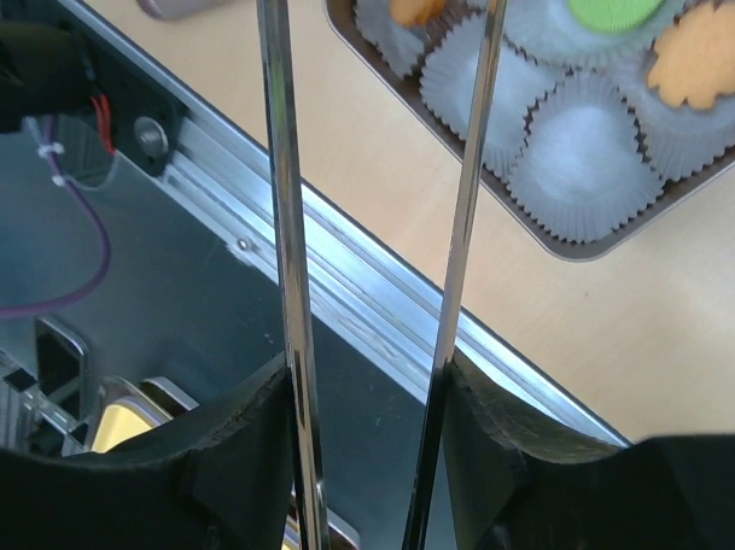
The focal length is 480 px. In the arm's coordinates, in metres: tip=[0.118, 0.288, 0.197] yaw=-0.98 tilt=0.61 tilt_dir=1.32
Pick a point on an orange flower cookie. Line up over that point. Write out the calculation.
Orange flower cookie: at (706, 53)
Where the gripper would land: (497, 216)
Offset right in the picture ≈ 0.088 m
Offset up in the picture ≈ 0.087 m
Picture right, in the arm's axes = (cos(yaw), sin(yaw)) = (cos(-0.98), sin(-0.98)) = (0.557, -0.830)
Picture up, in the arm's axes = (-sin(yaw), cos(yaw)) = (0.830, 0.557)
Move = offset right * picture right + offset up * picture up = 0.088 * (0.557, -0.830) + 0.087 * (0.830, 0.557) = (0.121, -0.025) m
Goal = tip + move = (0.118, 0.288) + (0.121, -0.025) = (0.239, 0.263) m
Length of the move = sqrt(0.121^2 + (-0.025)^2) = 0.124 m
Lined up to begin with (within 0.02 m)? 0.124 >= 0.02, so no
